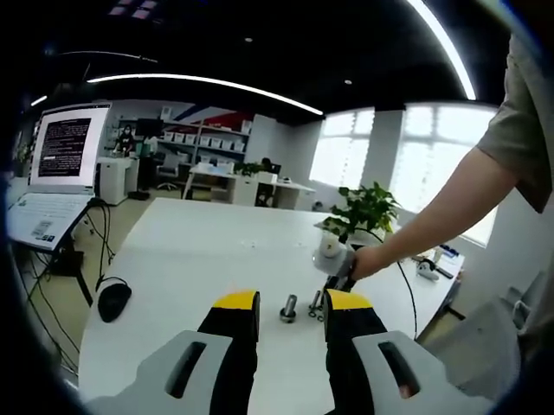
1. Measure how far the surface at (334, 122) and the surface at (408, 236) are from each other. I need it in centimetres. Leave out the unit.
447.2
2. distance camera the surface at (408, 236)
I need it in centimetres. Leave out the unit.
27.4
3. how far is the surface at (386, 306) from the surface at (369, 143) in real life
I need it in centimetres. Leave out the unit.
317.7
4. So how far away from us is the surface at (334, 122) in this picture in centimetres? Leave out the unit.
404.5
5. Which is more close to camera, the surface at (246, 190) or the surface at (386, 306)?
surface at (386, 306)
